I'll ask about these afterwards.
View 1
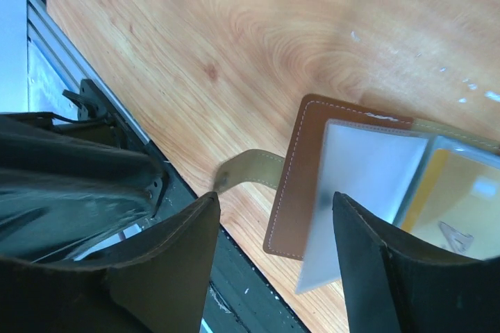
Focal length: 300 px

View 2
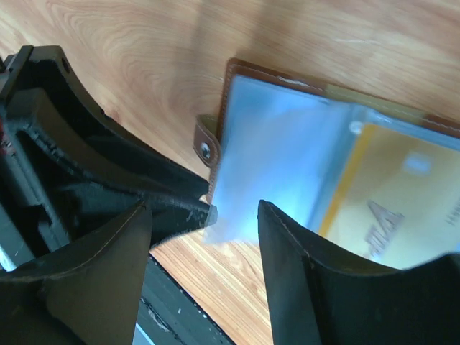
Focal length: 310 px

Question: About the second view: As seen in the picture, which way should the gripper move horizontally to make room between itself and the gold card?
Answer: left

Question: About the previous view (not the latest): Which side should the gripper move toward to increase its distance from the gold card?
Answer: left

